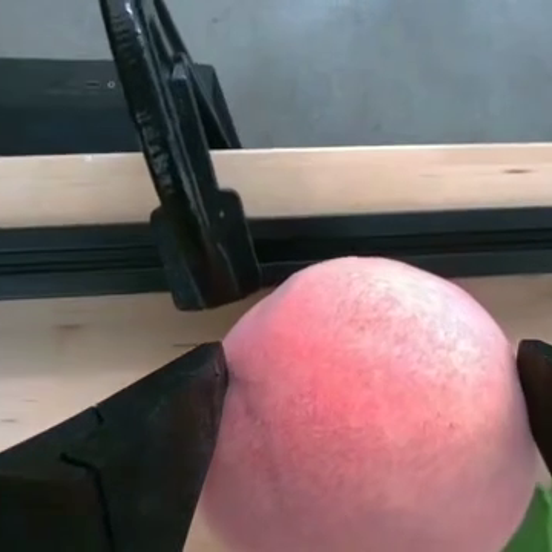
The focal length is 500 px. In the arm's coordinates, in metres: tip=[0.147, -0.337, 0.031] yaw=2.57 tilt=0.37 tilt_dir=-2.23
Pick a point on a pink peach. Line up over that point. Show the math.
Pink peach: pixel (370, 407)
Spot straight below the gripper: (378, 360)
Offset right in the image ≈ -0.003 m
Offset up in the image ≈ -0.006 m
Image right, in the arm's axes = (cos(yaw), sin(yaw)) = (cos(2.57), sin(2.57)) = (-0.841, 0.541)
Image up, in the arm's axes = (-sin(yaw), cos(yaw)) = (-0.541, -0.841)
Move = offset right * image right + offset up * image up = -0.003 * (-0.841, 0.541) + (-0.006) * (-0.541, -0.841) = (0.006, 0.003) m
New position = tip + move = (0.147, -0.337) + (0.006, 0.003) = (0.153, -0.334) m
Distance to move = sqrt(0.006^2 + 0.003^2) = 0.007 m
Lined up before the move (within 0.02 m)? 0.007 < 0.02, so yes
